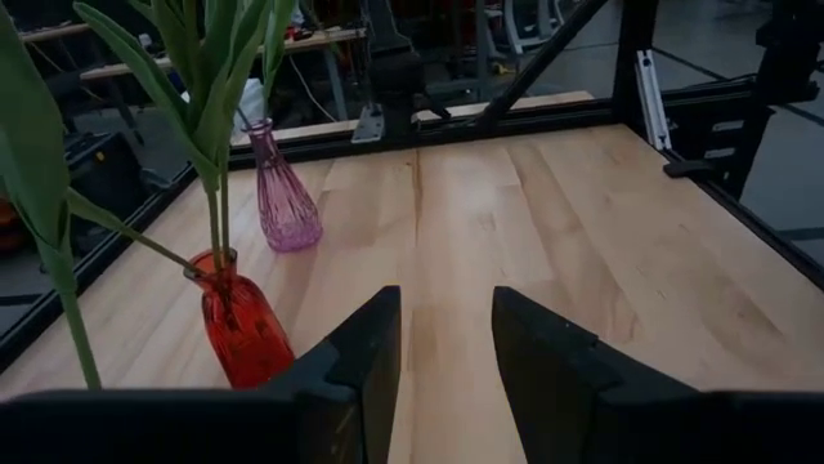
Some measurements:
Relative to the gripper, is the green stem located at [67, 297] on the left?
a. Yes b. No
a.

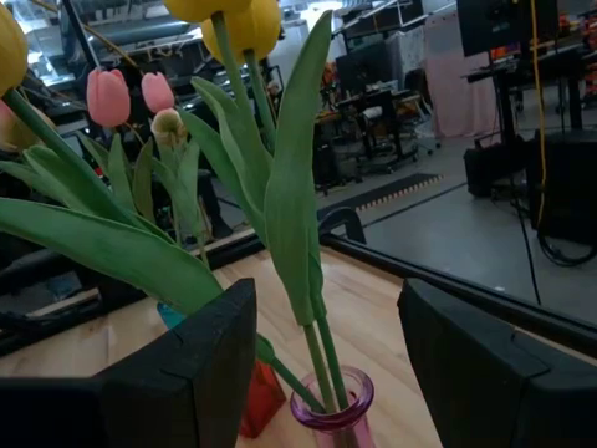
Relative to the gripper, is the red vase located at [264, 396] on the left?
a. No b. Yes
b.

